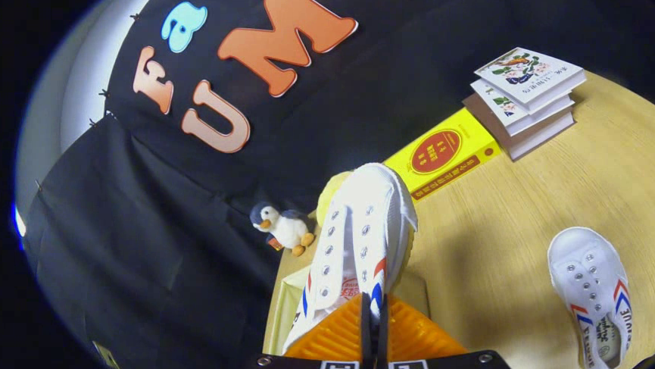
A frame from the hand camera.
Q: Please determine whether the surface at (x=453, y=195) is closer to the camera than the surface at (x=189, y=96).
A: Yes
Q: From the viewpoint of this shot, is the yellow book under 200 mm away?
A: No
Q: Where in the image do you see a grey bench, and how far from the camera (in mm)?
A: Not in the image
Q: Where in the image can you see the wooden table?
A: (x=509, y=245)
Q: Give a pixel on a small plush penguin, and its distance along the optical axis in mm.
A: (x=282, y=224), 758 mm
